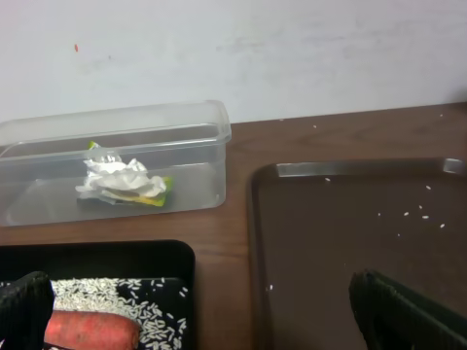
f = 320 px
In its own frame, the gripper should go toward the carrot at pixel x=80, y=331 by nine centimetres to the left and fourteen centimetres down.
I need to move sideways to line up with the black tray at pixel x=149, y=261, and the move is five centimetres to the left.
